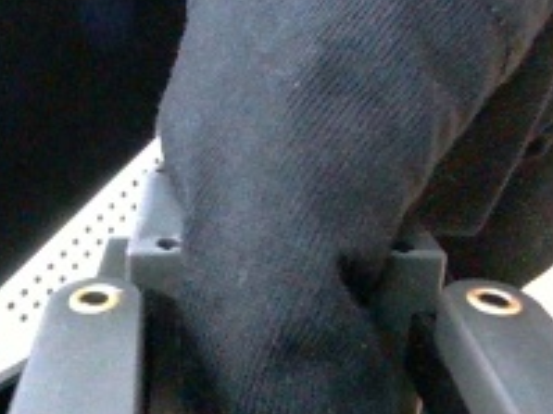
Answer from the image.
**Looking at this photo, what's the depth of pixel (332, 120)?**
7.3 cm.

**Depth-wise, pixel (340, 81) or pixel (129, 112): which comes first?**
Pixel (340, 81).

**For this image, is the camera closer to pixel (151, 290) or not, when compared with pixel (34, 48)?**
Yes.

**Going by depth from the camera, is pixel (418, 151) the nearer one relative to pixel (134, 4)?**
Yes.

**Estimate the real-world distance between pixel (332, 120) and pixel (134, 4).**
129.9 cm.

